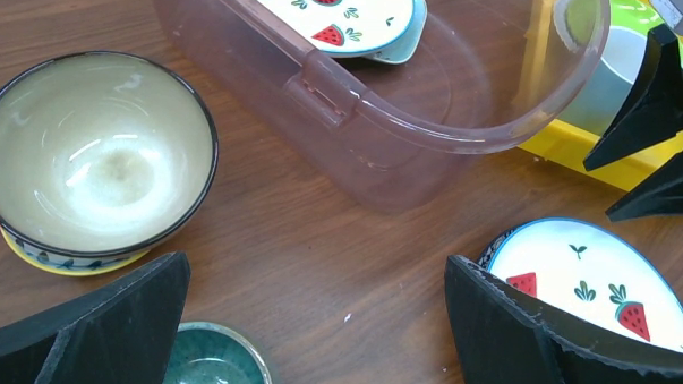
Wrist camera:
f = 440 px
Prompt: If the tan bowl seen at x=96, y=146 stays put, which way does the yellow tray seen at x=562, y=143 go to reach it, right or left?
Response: left

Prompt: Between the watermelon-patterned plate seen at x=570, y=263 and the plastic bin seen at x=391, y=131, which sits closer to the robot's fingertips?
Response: the plastic bin

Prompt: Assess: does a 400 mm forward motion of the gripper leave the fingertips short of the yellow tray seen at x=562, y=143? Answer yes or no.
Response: no

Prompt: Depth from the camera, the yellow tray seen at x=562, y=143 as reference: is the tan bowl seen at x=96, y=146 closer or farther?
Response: closer

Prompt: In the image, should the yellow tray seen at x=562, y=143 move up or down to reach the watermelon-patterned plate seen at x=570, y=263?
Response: down

